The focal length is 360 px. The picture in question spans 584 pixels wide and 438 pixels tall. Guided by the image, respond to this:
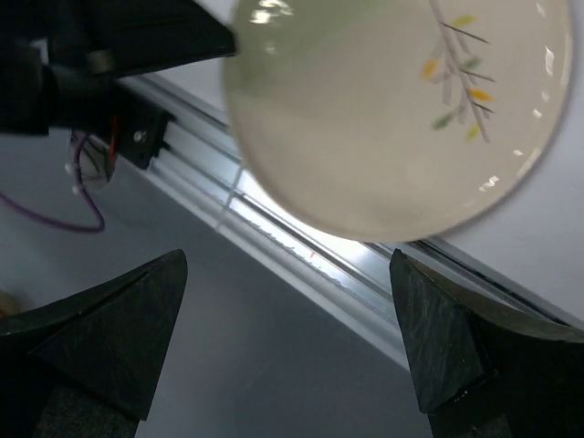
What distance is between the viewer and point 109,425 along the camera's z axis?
0.305 feet

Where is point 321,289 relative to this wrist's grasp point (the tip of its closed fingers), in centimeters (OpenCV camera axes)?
(2.4, 4.3, 15.6)

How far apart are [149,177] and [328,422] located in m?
0.308

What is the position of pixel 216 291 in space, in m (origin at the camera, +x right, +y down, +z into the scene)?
(-0.084, 0.076, 0.367)

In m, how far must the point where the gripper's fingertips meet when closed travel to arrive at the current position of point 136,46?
0.144

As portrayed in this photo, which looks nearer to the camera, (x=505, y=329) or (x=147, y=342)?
(x=505, y=329)

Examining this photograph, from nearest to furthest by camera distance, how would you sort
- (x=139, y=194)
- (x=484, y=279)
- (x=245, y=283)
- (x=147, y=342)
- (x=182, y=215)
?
1. (x=147, y=342)
2. (x=484, y=279)
3. (x=245, y=283)
4. (x=182, y=215)
5. (x=139, y=194)

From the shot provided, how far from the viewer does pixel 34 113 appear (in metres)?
0.316

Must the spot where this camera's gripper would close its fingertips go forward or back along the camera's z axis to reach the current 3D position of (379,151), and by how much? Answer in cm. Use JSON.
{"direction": "forward", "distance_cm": 10.8}

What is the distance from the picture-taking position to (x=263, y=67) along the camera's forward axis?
0.250 meters

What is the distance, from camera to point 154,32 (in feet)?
0.648

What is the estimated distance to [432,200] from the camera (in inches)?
9.87

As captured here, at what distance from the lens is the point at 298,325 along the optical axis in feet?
1.053

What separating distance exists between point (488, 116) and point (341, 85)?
9.9cm

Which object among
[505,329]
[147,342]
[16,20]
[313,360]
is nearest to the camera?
[505,329]

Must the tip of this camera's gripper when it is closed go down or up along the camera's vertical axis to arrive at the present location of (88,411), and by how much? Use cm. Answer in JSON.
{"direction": "down", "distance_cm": 2.7}

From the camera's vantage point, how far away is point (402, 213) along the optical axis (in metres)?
0.251

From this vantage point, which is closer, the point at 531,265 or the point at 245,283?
the point at 531,265

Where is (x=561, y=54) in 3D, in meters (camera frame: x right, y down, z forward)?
(0.152, -0.095, 0.206)

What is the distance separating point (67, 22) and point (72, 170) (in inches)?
14.14

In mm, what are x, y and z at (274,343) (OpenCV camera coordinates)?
(-23, 119, 337)

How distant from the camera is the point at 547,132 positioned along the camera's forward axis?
214mm

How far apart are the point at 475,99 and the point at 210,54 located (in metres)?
0.172

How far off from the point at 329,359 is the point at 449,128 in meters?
0.209

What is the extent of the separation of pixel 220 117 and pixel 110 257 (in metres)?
0.248

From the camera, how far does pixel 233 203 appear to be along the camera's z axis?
341mm

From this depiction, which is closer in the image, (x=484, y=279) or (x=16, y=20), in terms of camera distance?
(x=16, y=20)
